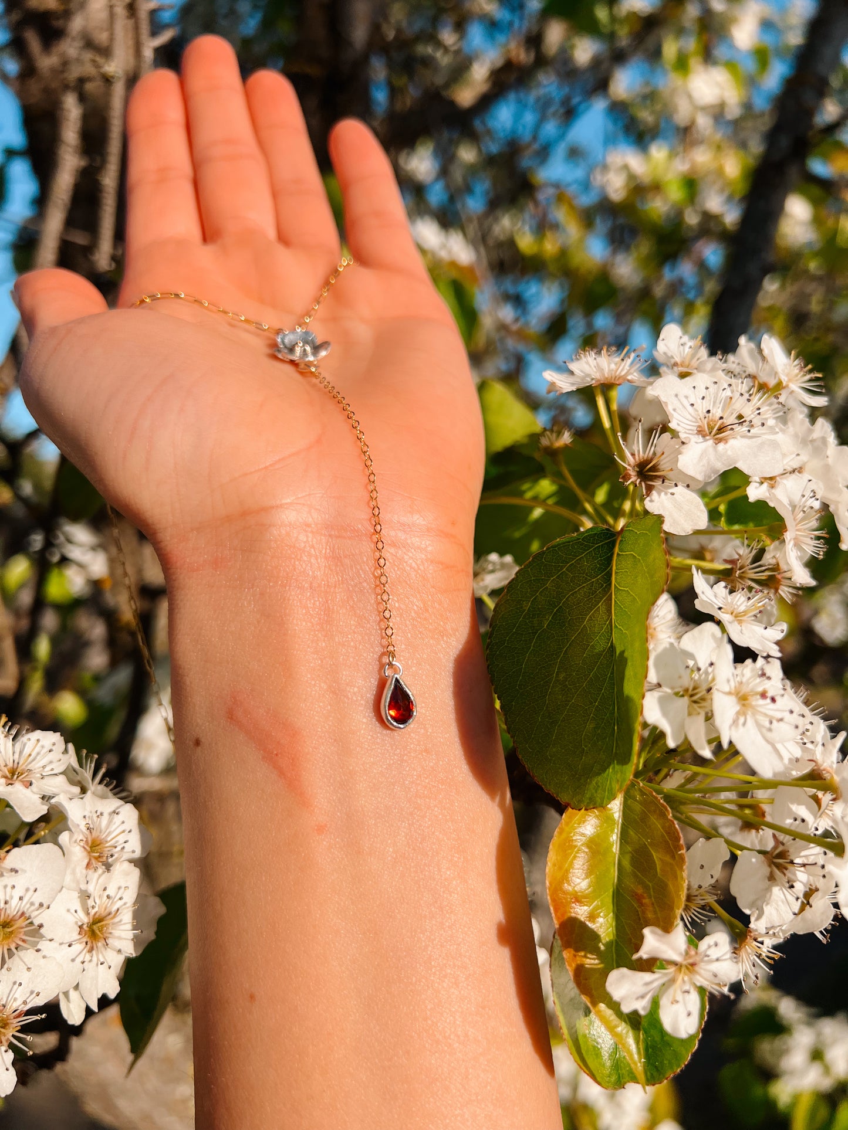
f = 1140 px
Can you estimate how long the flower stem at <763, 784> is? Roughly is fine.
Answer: 3 cm
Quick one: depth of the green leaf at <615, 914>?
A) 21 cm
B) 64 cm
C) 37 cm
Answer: A) 21 cm
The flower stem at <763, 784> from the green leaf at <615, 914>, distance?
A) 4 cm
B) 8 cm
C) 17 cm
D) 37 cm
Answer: A) 4 cm
